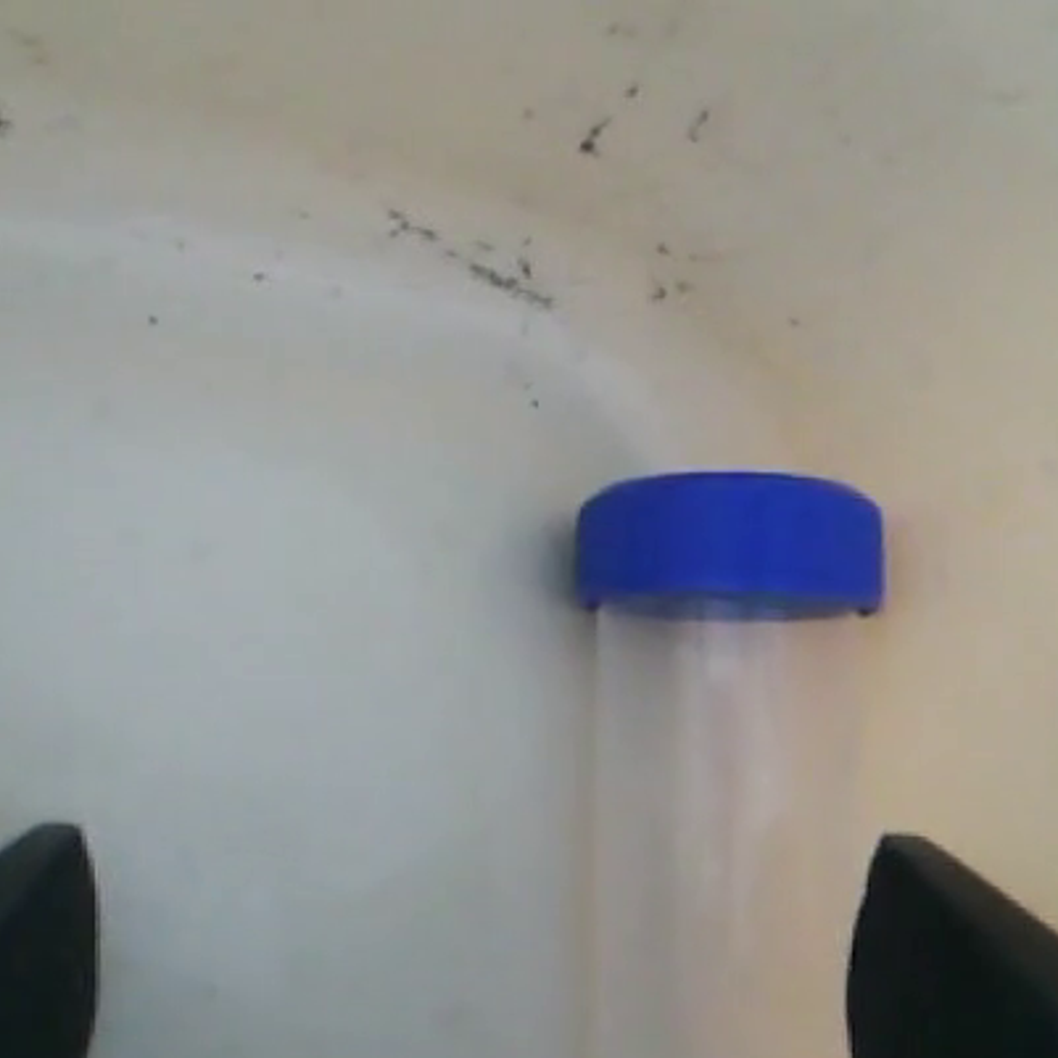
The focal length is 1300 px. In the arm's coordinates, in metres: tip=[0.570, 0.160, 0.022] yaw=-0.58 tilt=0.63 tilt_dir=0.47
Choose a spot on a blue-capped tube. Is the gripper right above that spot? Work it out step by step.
Blue-capped tube: at (721, 795)
Where the gripper would land: (427, 906)
Gap right in the image ~ 0.034 m
Gap up in the image ~ 0.012 m
Image right, in the arm's axes = (cos(yaw), sin(yaw)) = (cos(-0.58), sin(-0.58)) = (0.836, -0.548)
Image up, in the arm's axes = (-sin(yaw), cos(yaw)) = (0.548, 0.836)
Move = gap right * image right + gap up * image up = 0.034 * (0.836, -0.548) + 0.012 * (0.548, 0.836) = (0.035, -0.009) m
Goal = tip + move = (0.570, 0.160) + (0.035, -0.009) = (0.605, 0.151) m
Distance to move = sqrt(0.035**2 + (-0.009)**2) = 0.036 m
Lined up (within 0.02 m)? 0.036 >= 0.02, so no
